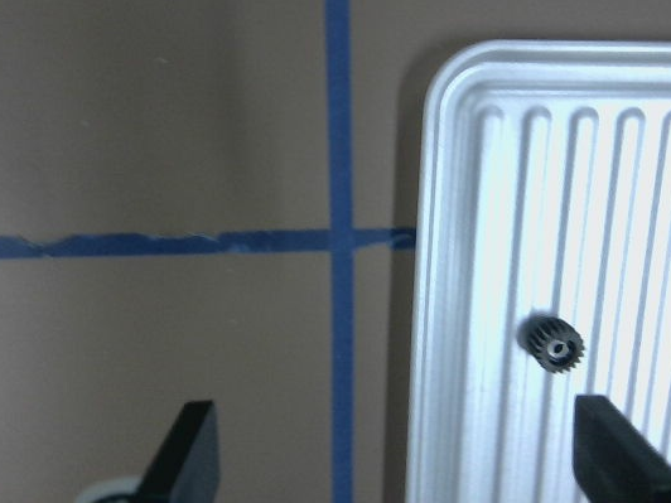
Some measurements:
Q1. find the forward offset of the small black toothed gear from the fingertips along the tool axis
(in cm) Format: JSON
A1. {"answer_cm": 8.9}

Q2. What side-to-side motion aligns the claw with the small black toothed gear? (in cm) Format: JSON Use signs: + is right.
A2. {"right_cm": 7.5}

